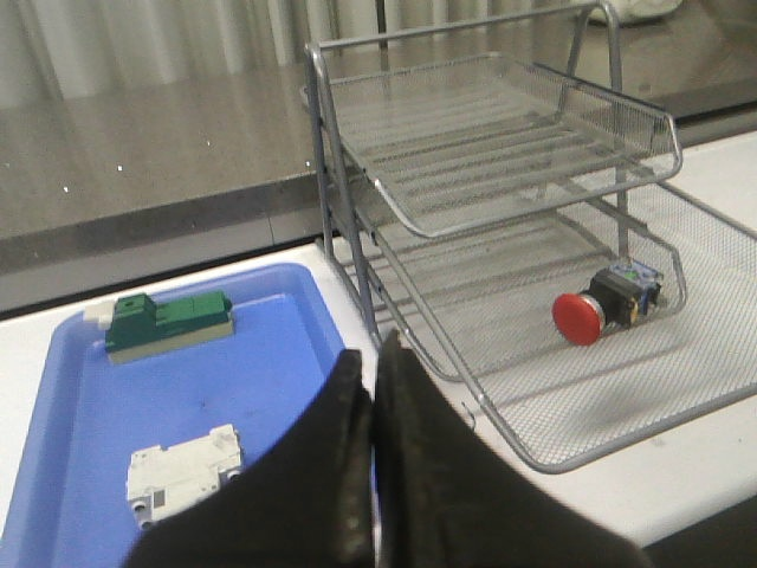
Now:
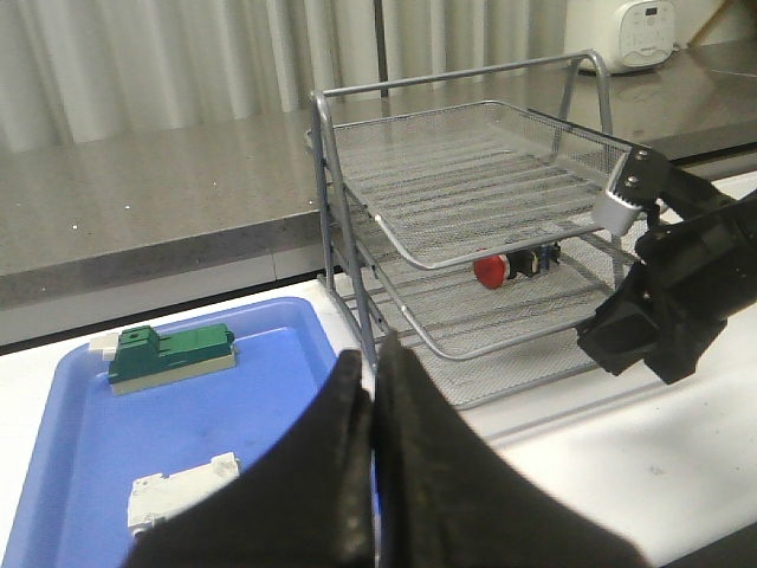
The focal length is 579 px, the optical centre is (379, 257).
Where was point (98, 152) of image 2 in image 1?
[88, 109]
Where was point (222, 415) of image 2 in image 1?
[221, 384]
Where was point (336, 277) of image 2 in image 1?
[334, 241]
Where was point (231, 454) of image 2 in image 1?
[230, 426]
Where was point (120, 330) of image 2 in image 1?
[115, 297]
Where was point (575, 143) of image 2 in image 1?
[582, 101]
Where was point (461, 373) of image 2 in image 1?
[462, 343]
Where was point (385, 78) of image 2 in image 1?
[383, 29]
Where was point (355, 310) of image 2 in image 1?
[354, 276]
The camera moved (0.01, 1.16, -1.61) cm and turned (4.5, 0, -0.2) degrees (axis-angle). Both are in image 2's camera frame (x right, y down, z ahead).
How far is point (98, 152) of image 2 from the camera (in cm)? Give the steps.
In image 1: (88, 109)
Lens distortion: small
Without the rotation = (88, 109) rotated by (-4.5, 0, 0.2) degrees = (93, 156)
Shift in x = 93 − 98 = -5 px, too small to triangulate
Depth by eye ≈ 109.0 cm
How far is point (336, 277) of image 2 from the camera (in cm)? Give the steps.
In image 1: (334, 241)
Lens distortion: small
Without the rotation = (334, 241) rotated by (-4.5, 0, 0.2) degrees = (334, 286)
Shift in y = 286 − 277 = 9 px, too small to triangulate
Depth by eye ≈ 76.0 cm
